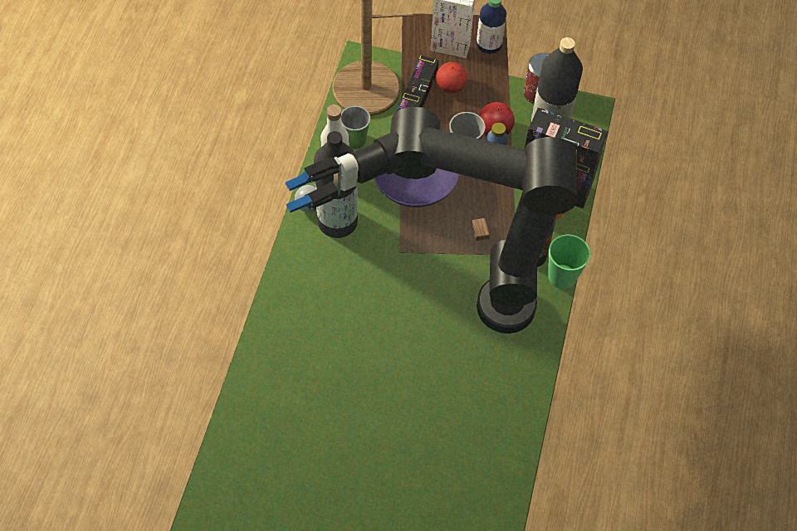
Given the bottle near <491, 26> and point <741, 470>, return the one closer to the camera. Use a full sentence.
Answer:
Of the bottle near <491, 26> and point <741, 470>, nearest the camera position is the bottle near <491, 26>.
how far away is the cup near <356, 125> from the camera in this shot
Use a full sentence.
Answer:
The depth of the cup near <356, 125> is 9.1 feet.
What's the camera's distance to point <508, 167>? Use a full sentence.
Answer:
The camera sees point <508, 167> at a depth of 7.1 feet.
